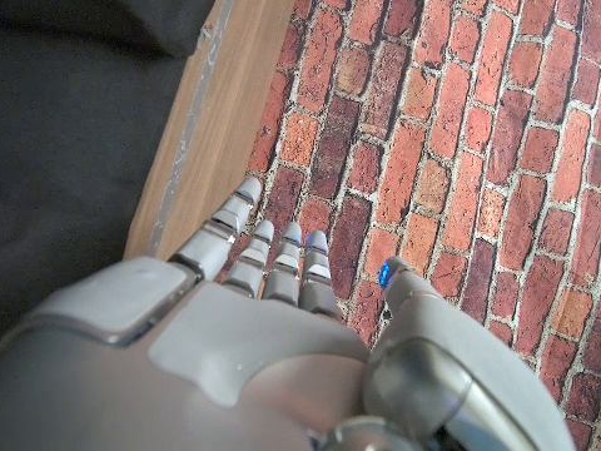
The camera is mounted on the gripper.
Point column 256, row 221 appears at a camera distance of 20 inches.
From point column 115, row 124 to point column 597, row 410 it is 34 inches.
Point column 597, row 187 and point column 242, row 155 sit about 28 inches from each other.
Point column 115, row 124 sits 6 inches from the camera.
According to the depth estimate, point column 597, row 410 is 21 inches from the camera.
